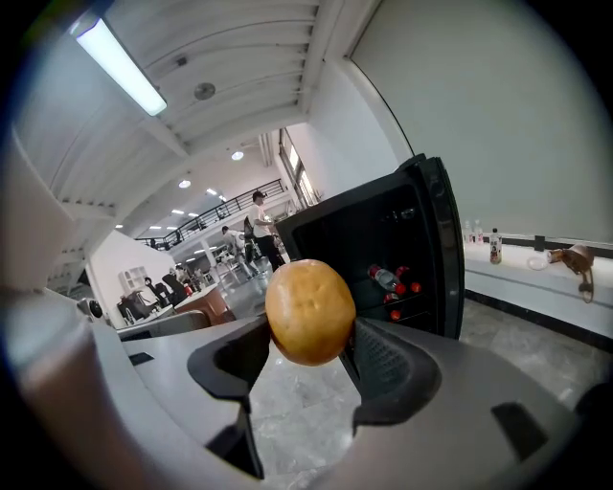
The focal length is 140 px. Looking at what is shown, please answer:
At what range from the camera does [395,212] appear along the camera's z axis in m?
0.36

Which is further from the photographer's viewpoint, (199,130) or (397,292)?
(199,130)

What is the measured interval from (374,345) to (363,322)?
0.70 inches

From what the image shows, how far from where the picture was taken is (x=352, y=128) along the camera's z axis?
1368mm

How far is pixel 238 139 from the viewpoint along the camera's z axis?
1908mm

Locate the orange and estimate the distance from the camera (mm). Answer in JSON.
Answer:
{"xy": [310, 312], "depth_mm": 81}

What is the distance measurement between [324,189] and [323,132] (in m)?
1.23

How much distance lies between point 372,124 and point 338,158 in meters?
0.87

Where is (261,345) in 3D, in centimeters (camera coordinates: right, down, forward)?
(-3.0, 6.4, 7.9)

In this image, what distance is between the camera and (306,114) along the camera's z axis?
2056mm

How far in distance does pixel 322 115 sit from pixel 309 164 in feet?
4.48

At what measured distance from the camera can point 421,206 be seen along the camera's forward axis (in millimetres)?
283

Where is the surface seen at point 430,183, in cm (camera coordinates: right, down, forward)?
(25.2, -13.0, 23.4)

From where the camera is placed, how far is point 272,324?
0.281 ft

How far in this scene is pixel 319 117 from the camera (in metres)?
1.80

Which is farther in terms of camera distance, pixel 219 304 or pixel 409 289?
pixel 219 304

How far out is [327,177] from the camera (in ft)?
8.53

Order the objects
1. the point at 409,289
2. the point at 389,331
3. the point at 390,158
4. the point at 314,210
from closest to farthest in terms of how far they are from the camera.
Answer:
the point at 389,331 < the point at 314,210 < the point at 409,289 < the point at 390,158
